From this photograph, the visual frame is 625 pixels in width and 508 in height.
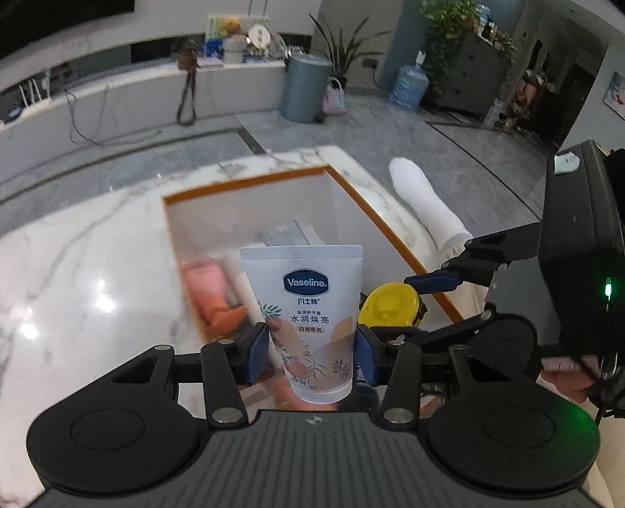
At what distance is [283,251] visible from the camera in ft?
0.369

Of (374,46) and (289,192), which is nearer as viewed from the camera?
(289,192)

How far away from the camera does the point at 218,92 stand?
1.397 meters

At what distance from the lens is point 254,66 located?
1380 mm

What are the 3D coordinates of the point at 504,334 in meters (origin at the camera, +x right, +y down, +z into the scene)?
(0.094, 0.036, 0.118)

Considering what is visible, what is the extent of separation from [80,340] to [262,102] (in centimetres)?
171.1

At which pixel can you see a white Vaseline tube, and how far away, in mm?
[309, 313], 125 mm

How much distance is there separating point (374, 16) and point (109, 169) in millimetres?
2087

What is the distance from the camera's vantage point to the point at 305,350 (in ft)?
0.441

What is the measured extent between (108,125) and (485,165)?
8.491ft

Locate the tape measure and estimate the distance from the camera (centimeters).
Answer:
(389, 305), 22.4 centimeters

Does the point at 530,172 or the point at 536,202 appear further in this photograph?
the point at 530,172

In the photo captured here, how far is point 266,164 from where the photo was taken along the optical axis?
0.544 meters

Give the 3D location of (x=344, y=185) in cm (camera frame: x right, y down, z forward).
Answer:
(3.8, -9.2, 34.6)

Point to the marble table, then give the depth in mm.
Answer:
[78, 274], 310 mm

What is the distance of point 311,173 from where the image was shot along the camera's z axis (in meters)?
0.354

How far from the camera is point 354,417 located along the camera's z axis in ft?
0.197

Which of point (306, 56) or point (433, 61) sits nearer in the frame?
point (306, 56)

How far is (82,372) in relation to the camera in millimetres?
236

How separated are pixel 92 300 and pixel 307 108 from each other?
5.264ft
